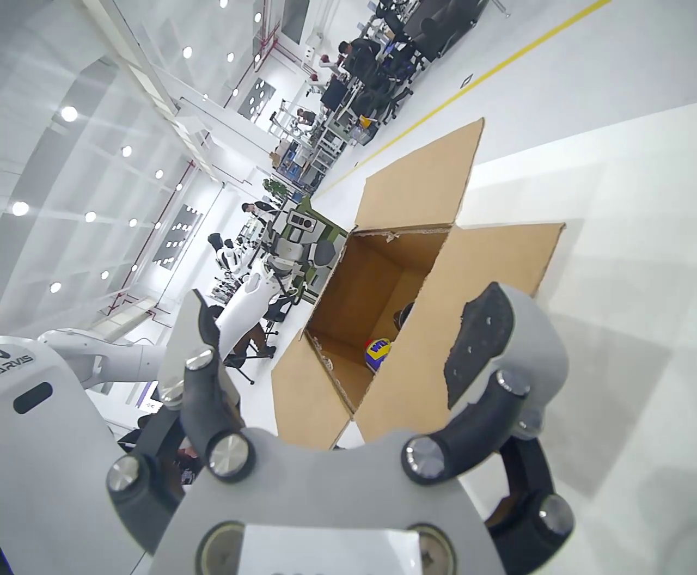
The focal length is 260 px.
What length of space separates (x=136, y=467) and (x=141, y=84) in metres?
6.443

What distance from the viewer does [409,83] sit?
4.361 m

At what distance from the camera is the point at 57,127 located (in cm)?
330.9

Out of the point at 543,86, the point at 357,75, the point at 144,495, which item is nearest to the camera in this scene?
the point at 144,495

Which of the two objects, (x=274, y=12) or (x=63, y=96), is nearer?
(x=63, y=96)

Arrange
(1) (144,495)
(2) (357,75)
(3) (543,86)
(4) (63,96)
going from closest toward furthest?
(1) (144,495) < (3) (543,86) < (4) (63,96) < (2) (357,75)

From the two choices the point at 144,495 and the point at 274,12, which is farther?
the point at 274,12

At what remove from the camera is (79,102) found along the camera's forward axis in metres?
3.431

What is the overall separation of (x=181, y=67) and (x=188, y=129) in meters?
1.170

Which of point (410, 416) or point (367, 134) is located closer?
point (410, 416)

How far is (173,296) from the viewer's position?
6.406 metres

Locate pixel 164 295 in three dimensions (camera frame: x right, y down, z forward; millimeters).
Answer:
(-4225, 381, 6374)

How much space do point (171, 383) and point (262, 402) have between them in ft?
10.409

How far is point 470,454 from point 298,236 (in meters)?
0.563

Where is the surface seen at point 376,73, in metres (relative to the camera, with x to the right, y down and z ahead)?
(0.694, -3.516, 4.231)

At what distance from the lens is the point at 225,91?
6388mm

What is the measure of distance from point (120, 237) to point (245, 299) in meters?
6.862

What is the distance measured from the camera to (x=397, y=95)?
429.7 cm

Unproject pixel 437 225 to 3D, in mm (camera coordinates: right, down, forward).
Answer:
(114, -62, 290)

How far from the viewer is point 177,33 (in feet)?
13.865

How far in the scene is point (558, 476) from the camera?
22.2 cm

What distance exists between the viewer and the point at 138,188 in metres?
5.499

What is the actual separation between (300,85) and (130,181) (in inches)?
188.44
